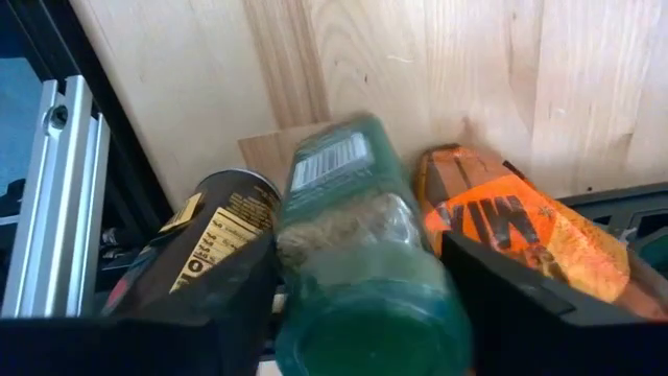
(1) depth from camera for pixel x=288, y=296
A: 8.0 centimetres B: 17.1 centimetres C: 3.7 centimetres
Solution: A: 8.0 centimetres
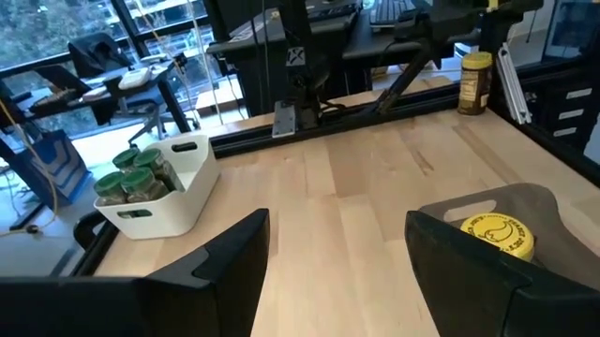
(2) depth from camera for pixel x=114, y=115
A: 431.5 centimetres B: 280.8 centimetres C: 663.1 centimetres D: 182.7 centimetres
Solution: B: 280.8 centimetres
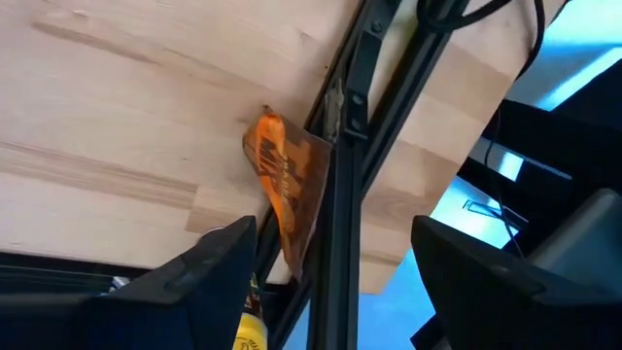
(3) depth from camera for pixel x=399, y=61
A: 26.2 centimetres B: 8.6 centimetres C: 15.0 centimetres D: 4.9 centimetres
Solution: A: 26.2 centimetres
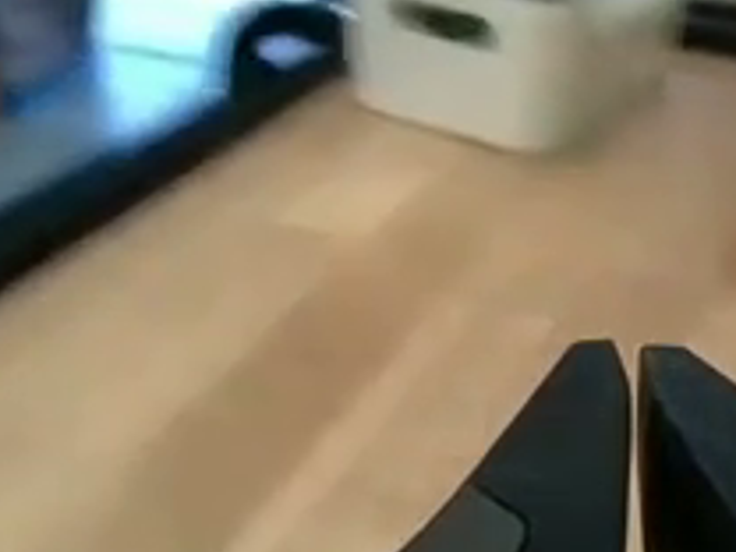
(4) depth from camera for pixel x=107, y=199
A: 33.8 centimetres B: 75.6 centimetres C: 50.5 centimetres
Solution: C: 50.5 centimetres
